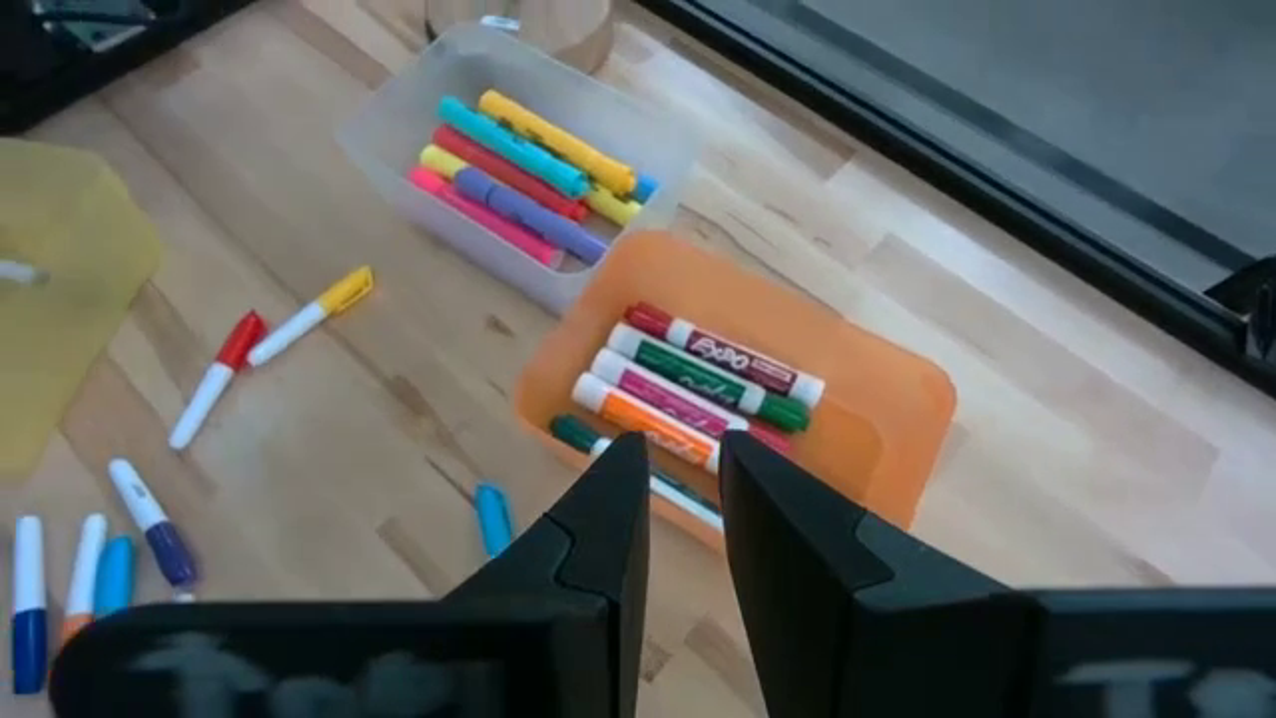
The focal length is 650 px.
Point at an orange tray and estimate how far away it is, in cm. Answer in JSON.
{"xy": [866, 447], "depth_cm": 36.5}
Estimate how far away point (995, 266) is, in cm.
41.8
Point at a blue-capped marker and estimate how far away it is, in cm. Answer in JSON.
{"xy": [32, 601], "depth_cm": 31.8}
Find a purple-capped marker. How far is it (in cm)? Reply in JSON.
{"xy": [174, 559], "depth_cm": 32.6}
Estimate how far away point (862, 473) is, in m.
0.36
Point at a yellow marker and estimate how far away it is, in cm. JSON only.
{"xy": [351, 288], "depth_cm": 39.7}
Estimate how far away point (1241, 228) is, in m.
1.49
